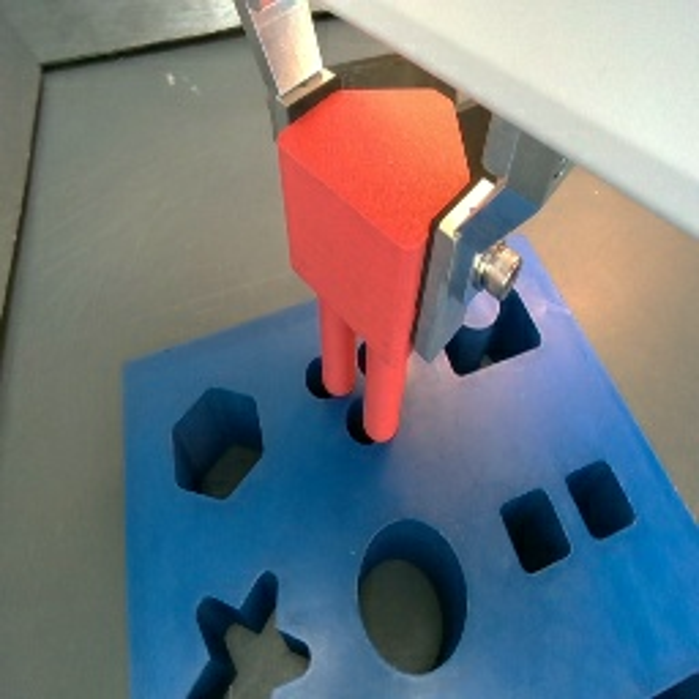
Tell which is farther away: point column 162, row 31 or point column 421, row 364. Return JSON. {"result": "point column 162, row 31"}
I'm wondering how far point column 146, row 244 is from point column 339, row 416. [inches] A rough figure will do. Return JSON. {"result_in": 8}
Could you estimate how far point column 648, row 484 is from the camera? [inches] A rough figure will do. Return JSON. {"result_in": 7}
Is point column 146, row 244 less than 6 in from the camera? Return JSON. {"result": false}
Looking at this photo, what's the depth of point column 339, row 416? [inches] A rough figure will do. Return JSON. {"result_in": 8}
I'm trying to tell which is farther from the camera, point column 517, row 476 or point column 350, row 28. Return JSON. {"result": "point column 350, row 28"}
